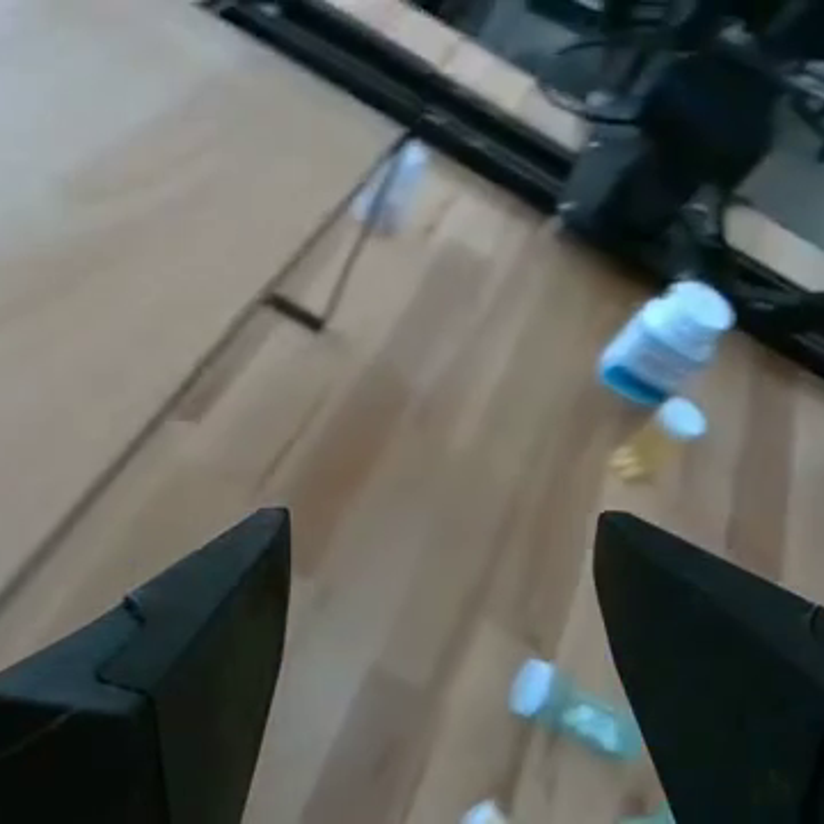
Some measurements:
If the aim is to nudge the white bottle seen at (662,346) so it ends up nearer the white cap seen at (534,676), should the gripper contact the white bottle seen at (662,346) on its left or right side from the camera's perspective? Right
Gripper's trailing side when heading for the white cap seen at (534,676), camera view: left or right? Left
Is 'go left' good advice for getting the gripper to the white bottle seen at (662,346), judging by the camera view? No
